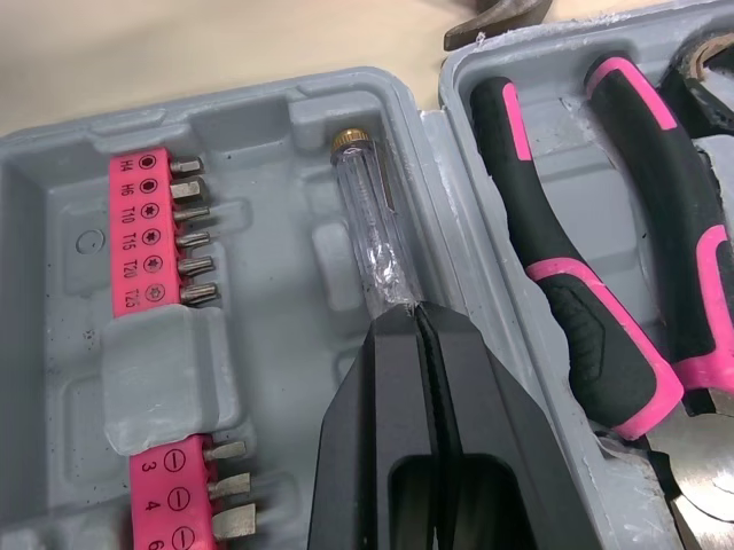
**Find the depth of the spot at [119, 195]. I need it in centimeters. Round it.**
Close to 12 centimeters.

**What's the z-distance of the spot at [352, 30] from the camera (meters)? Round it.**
Close to 0.17 meters.

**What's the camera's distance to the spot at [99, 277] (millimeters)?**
I'd say 125 millimeters.

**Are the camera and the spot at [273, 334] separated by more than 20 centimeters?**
no

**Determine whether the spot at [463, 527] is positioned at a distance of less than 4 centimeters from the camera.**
no

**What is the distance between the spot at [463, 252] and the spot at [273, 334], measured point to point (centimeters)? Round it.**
Straight line: 5 centimeters.

